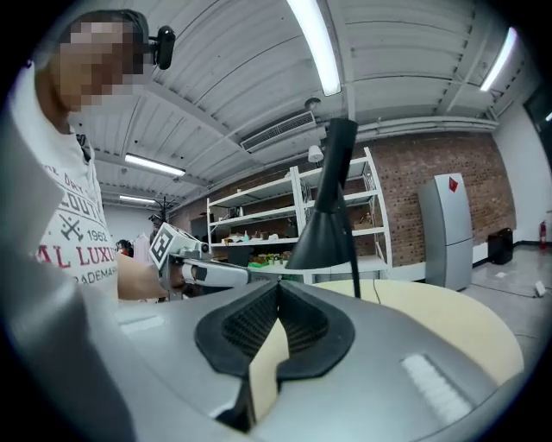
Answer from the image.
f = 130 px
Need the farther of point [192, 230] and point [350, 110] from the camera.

Farther: point [192, 230]

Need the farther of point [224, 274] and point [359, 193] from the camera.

Farther: point [359, 193]

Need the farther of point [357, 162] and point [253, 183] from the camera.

Farther: point [253, 183]

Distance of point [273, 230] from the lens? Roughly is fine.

That's 2.5 m.

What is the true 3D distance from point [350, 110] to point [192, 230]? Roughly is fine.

Approximately 4.4 m.

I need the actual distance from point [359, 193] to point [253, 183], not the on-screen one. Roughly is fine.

The distance is about 2.2 m.

